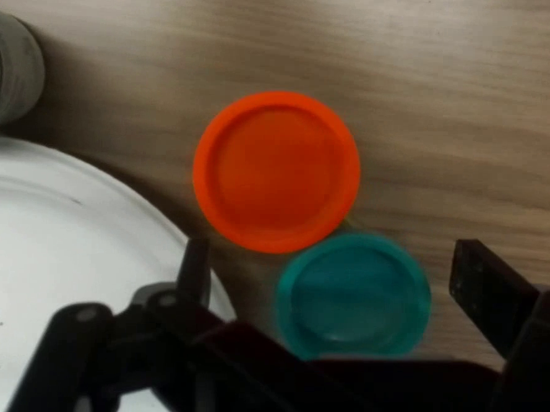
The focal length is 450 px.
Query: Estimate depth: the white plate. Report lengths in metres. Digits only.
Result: 0.202
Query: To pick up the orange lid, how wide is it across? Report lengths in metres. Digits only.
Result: 0.052
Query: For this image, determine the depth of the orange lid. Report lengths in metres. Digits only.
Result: 0.143
